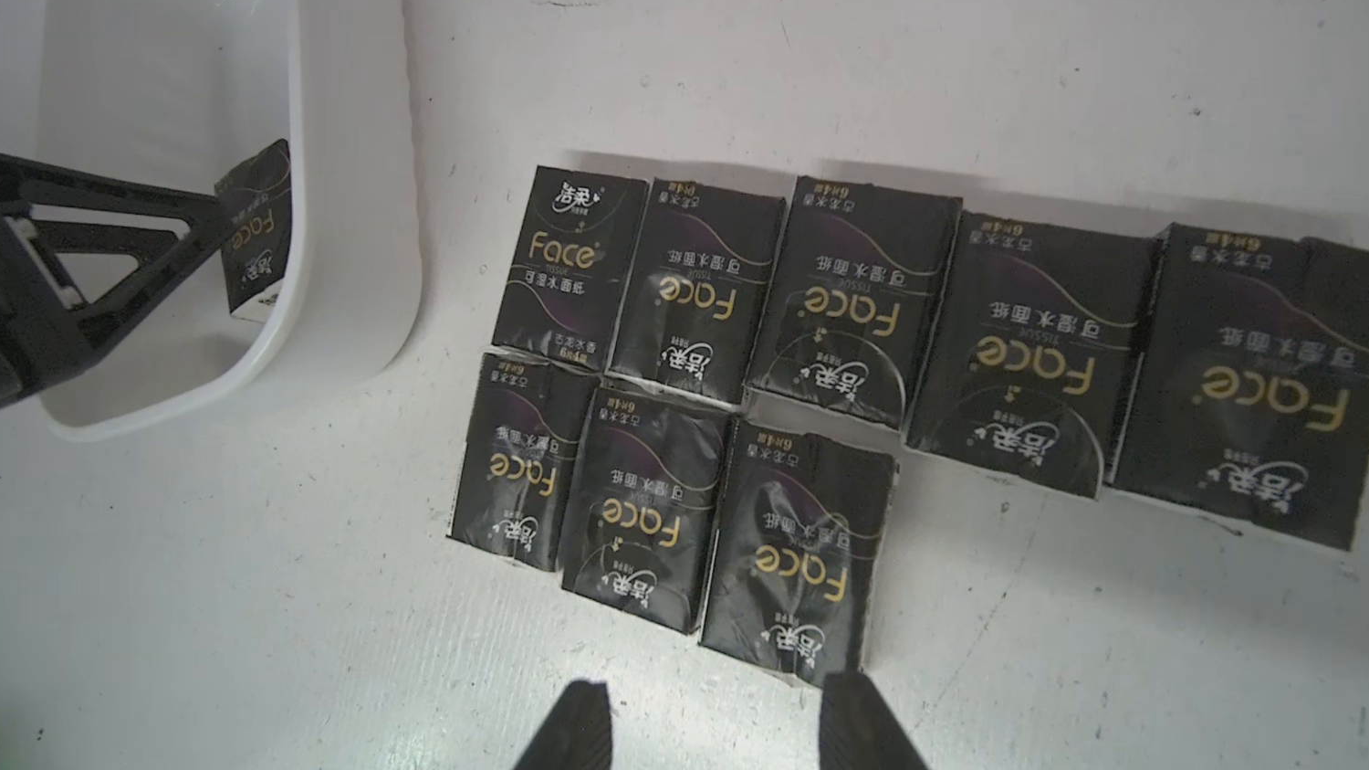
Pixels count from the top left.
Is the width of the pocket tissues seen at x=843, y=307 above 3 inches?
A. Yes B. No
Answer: B
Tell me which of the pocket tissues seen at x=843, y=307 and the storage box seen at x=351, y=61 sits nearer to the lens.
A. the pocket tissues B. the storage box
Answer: A
